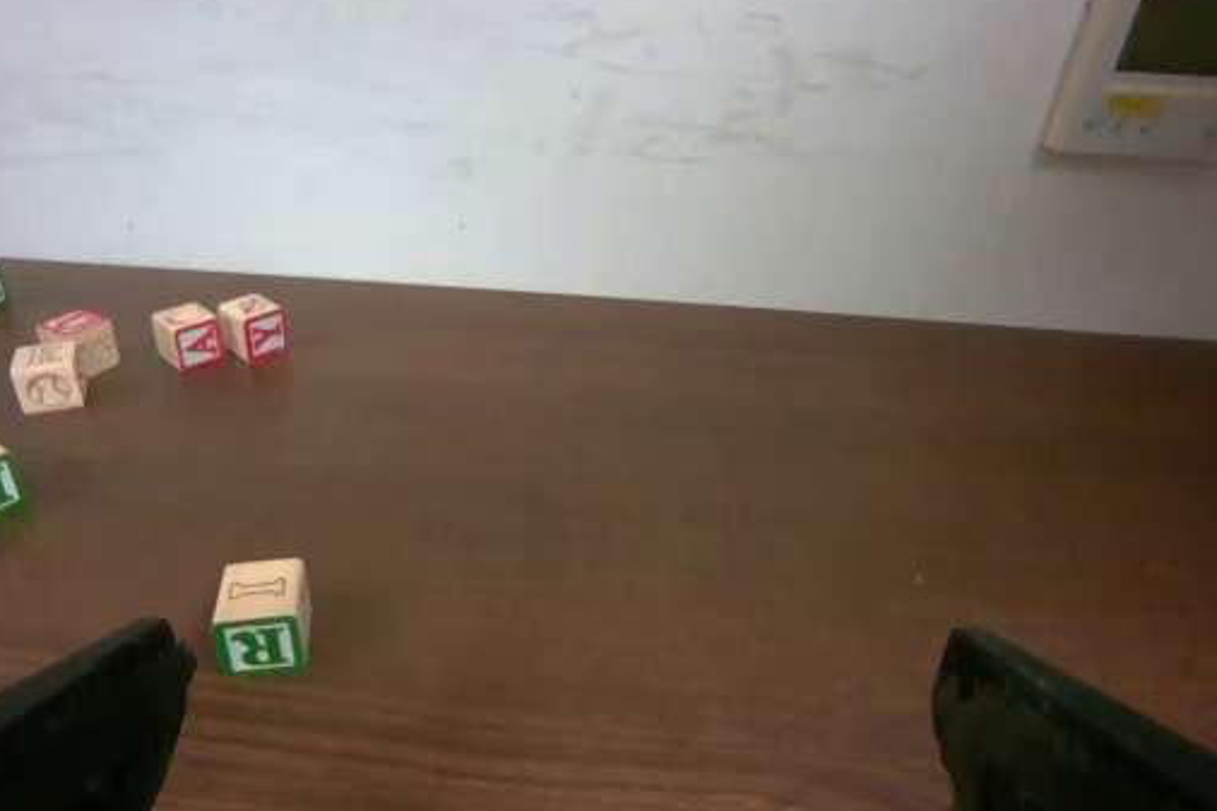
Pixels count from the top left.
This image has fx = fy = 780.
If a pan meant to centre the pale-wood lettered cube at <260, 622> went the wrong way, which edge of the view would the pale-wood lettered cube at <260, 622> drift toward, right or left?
left
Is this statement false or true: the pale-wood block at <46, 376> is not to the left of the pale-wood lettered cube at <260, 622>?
false
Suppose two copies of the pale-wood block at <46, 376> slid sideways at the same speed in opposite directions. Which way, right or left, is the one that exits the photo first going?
left
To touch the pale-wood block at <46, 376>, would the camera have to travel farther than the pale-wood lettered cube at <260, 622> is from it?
yes
